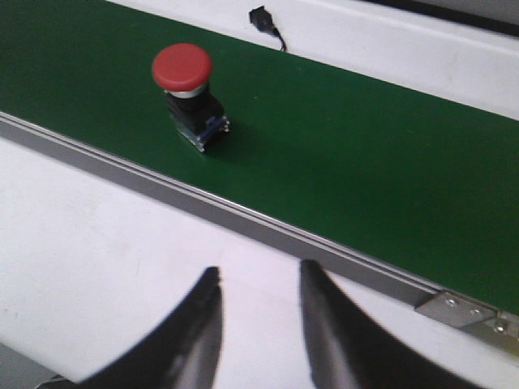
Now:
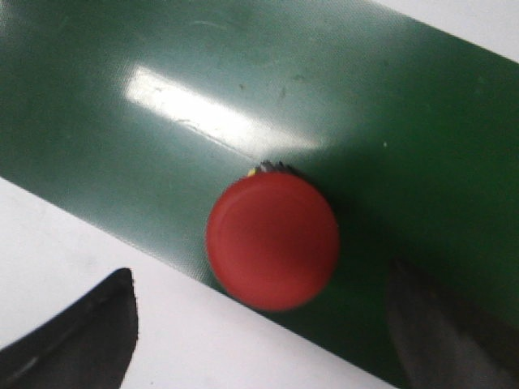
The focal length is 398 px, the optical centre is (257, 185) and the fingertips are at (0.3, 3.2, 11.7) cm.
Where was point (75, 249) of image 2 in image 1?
[113, 237]
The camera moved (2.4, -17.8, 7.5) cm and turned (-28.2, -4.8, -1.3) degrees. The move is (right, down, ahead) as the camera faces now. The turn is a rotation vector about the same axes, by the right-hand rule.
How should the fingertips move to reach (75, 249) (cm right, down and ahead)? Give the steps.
Match in image 1: (113, 237)
Lens distortion: small
Corrected for the turn = (113, 237) rotated by (28.2, 4.8, 1.3) degrees = (144, 32)
Disparity in y = 32 − 249 = -217 px
Pixels from centre = 32 − 185 = -153 px
Depth = (focal length × move down − pixels from centre × move ahead) ÷ disparity = (398 × (-17.8) − (-153) × 7.5) ÷ (-217) = (-7084.4 − (-1147.5)) ÷ (-217) = -5936.9 ÷ (-217) = 27.4 cm
Right of the camera = (x − centre x) × depth ÷ focal length = (75 − 257) × 27.4 ÷ 398 = -12.5 cm
Down from the camera = (y − centre y) × depth ÷ focal length = (249 − 185) × 27.4 ÷ 398 = 4.4 cm
Offset = (right, down, depth) − fingertips = (-12.5, 4.4, 27.4) − (0.3, 3.2, 11.7) = (-12.8, 1.2, 15.7) cm
Between the fingers? no
